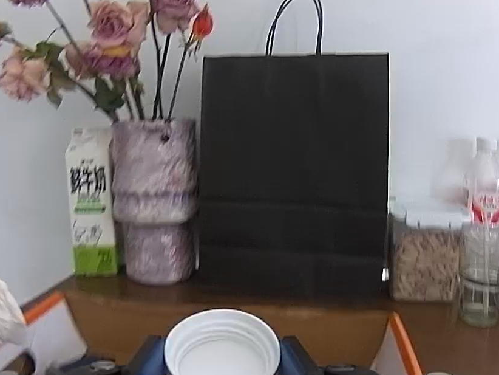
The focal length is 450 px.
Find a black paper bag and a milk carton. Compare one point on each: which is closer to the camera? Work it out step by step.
Black paper bag: pixel (295, 166), depth ~ 57.1 cm
Milk carton: pixel (91, 208), depth ~ 68.0 cm
Comparison: 57.1 < 68.0
Closer: black paper bag
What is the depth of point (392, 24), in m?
0.578
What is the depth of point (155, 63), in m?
0.608
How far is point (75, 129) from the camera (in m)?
0.686
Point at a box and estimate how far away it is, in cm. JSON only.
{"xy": [401, 336], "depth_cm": 33.1}
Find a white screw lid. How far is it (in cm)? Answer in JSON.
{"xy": [222, 357], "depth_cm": 14.3}
